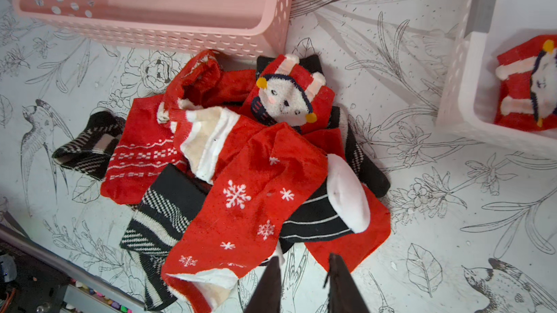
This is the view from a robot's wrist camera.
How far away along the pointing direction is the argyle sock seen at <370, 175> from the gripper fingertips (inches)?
About 5.1 inches along the axis.

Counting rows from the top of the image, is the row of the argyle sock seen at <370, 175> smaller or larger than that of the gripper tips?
The row number is smaller for the argyle sock seen at <370, 175>.

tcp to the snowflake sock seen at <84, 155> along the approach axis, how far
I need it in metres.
Close to 0.156 metres.

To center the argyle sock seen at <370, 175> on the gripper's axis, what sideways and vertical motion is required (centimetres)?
Shift 6.5 centimetres right and 4.5 centimetres down.

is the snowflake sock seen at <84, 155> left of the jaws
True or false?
True.

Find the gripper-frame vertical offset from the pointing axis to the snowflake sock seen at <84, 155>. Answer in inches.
Shift 1.6 inches down.

